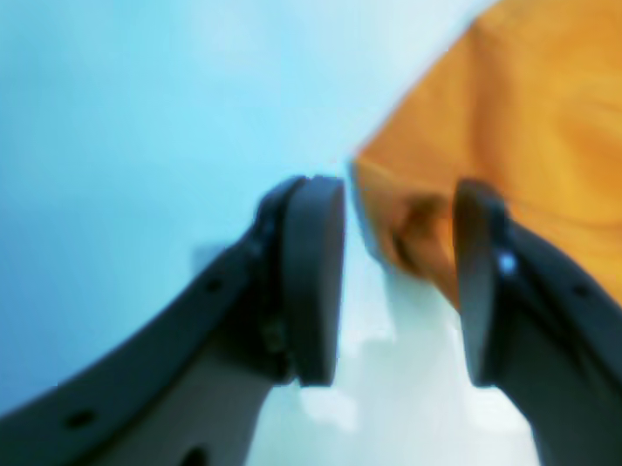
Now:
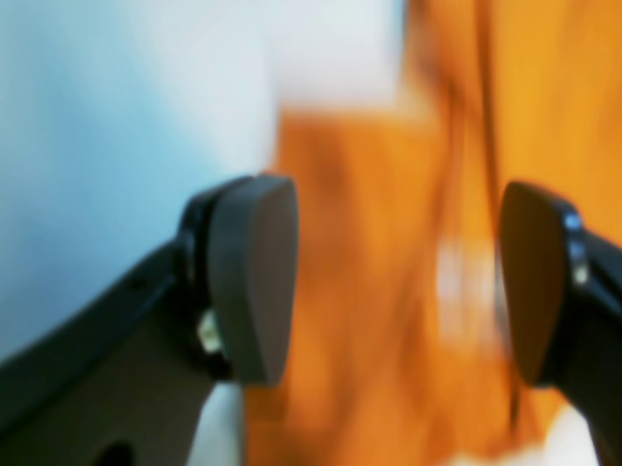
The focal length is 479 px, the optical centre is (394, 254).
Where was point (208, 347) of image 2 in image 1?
on the gripper
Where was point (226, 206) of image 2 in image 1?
on the gripper
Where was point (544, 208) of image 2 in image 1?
on the gripper
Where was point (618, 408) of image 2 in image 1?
on the gripper
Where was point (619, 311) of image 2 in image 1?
on the gripper
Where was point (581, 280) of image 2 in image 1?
on the gripper
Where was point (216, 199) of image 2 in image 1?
on the gripper
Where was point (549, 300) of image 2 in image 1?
on the gripper
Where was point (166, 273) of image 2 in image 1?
on the gripper
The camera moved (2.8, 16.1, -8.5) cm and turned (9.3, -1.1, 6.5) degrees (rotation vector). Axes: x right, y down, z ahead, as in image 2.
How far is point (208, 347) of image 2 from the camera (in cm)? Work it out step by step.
Same point in image 1: it moves with the camera, so can't triangulate
Depth by eye ~ 8.6 cm
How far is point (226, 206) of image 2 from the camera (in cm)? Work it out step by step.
Same point in image 1: it moves with the camera, so can't triangulate
Depth by eye ~ 8.4 cm
